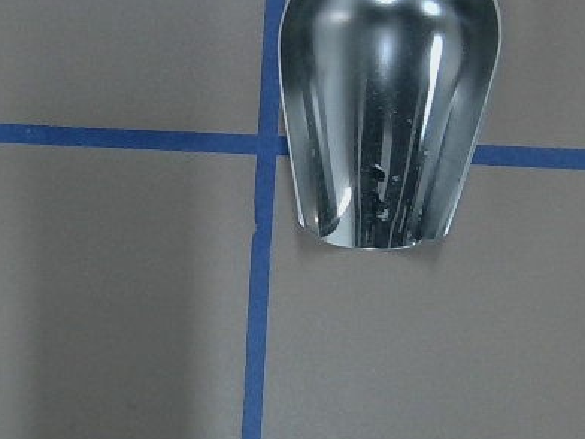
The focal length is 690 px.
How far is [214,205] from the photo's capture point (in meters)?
0.350

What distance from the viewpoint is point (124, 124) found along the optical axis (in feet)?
1.137

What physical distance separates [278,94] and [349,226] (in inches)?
2.98

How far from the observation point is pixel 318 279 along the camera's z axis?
1.159 ft

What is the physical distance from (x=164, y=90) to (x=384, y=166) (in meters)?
0.117

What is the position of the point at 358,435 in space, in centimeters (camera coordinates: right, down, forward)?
(3.3, 10.9, 35.9)

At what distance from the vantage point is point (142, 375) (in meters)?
0.356

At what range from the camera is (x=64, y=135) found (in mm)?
346

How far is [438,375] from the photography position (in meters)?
0.357

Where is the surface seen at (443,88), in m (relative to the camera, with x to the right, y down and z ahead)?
(0.068, -0.059, 0.315)

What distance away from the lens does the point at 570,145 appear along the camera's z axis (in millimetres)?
349

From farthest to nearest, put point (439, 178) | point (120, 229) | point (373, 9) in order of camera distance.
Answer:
point (120, 229)
point (439, 178)
point (373, 9)

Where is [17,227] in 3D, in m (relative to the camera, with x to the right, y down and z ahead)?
(-0.143, 0.004, 0.350)

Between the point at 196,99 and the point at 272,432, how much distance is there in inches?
6.86

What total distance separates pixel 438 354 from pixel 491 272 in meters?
0.049

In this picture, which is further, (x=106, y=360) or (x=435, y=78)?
(x=106, y=360)

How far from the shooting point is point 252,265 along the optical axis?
35.3 centimetres

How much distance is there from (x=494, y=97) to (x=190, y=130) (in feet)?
0.498

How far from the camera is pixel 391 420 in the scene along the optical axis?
0.359 m

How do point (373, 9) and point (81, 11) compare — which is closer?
point (373, 9)

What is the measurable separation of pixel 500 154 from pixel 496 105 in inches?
0.96

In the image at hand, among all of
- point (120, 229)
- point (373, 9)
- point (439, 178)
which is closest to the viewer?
point (373, 9)
